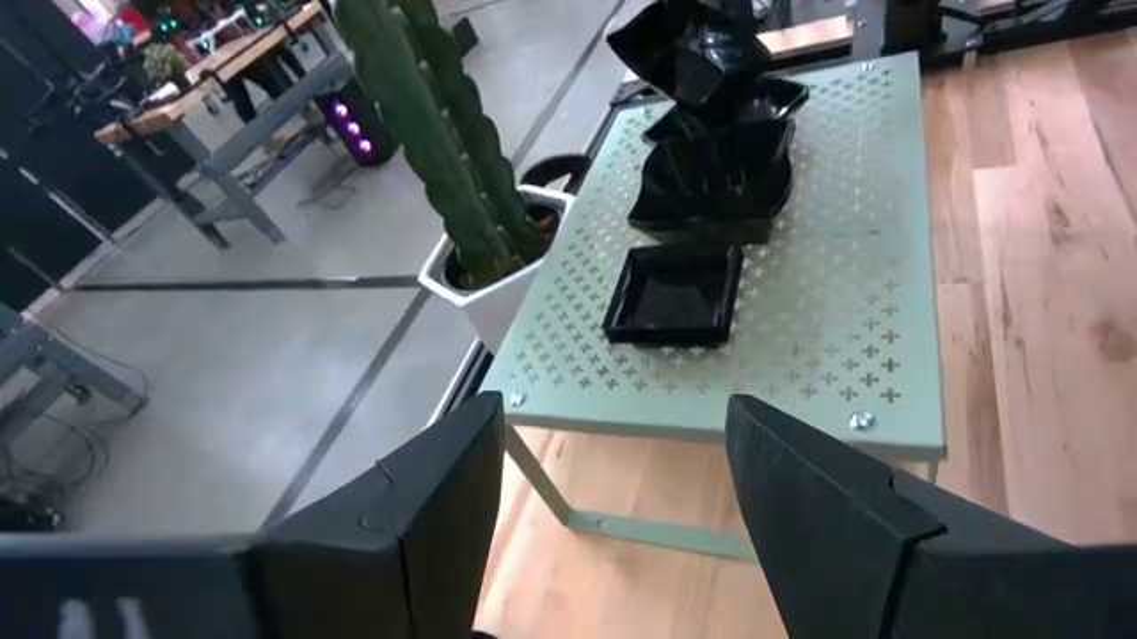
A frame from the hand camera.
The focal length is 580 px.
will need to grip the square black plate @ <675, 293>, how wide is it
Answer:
approximately 6.4cm
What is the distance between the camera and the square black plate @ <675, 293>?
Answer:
approximately 30.6cm
